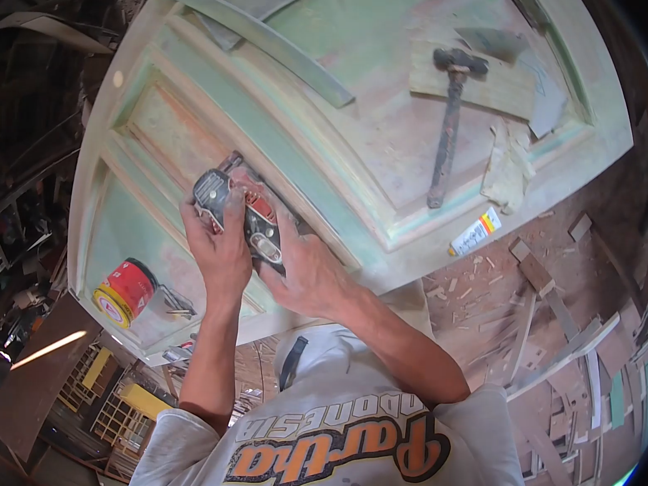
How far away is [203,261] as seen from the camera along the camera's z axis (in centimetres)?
28.0

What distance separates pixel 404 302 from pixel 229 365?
0.46 meters

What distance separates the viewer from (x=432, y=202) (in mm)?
382

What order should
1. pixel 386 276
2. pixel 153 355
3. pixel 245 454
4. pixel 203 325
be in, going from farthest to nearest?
pixel 153 355 → pixel 386 276 → pixel 203 325 → pixel 245 454

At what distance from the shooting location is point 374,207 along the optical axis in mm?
422

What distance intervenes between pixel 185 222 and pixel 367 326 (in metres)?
0.26

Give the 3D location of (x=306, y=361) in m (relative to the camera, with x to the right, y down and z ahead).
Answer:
(-0.036, 0.267, 0.534)

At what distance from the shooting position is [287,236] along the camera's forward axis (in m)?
0.31

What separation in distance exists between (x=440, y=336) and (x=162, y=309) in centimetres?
184.3

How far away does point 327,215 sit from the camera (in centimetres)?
43.4

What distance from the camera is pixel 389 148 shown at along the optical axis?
362 millimetres

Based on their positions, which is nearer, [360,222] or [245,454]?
[245,454]

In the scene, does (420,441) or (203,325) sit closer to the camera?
(420,441)

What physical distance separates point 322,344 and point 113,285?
580mm

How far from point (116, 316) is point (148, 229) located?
27.3 cm

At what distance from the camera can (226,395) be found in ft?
1.09

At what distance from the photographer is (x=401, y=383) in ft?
1.03

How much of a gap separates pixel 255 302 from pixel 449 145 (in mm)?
522

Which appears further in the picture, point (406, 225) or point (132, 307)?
point (132, 307)

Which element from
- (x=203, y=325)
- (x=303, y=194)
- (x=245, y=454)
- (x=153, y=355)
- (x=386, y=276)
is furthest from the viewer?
(x=153, y=355)

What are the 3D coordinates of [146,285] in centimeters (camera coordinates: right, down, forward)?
(-50.0, 11.6, 59.4)

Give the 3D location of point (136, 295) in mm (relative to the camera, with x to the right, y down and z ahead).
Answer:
(-517, 143, 561)

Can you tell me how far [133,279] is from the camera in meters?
0.57
